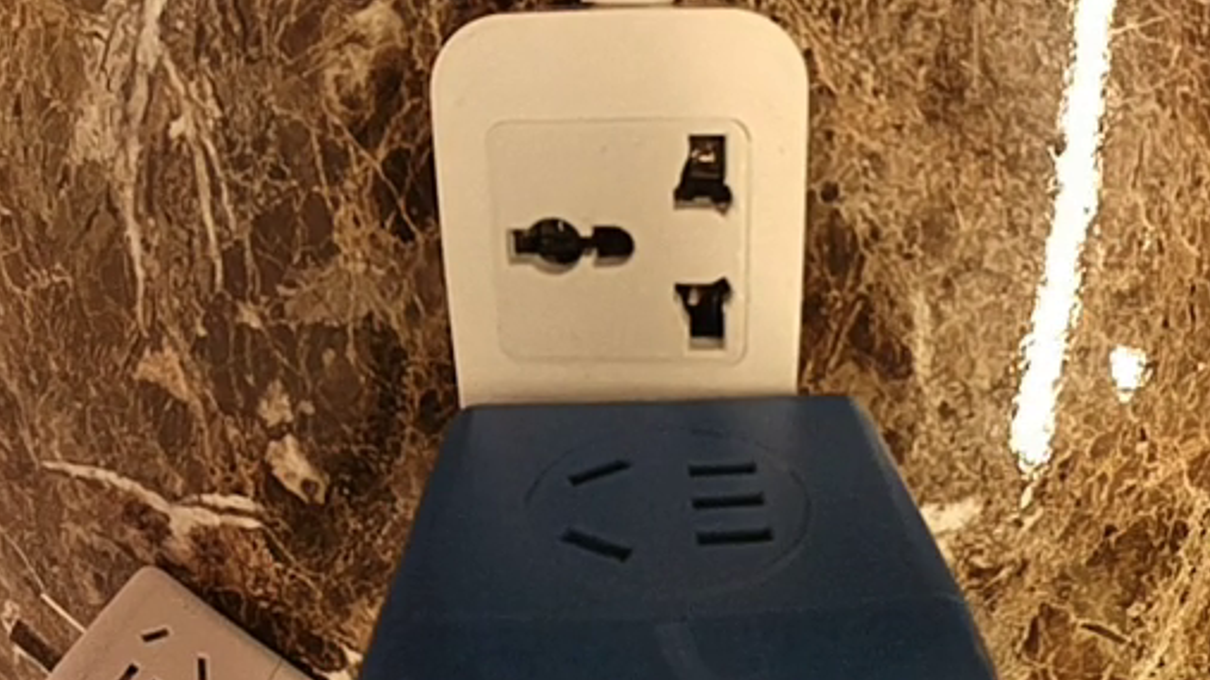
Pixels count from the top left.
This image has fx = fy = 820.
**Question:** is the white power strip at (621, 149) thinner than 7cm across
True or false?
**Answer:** True.

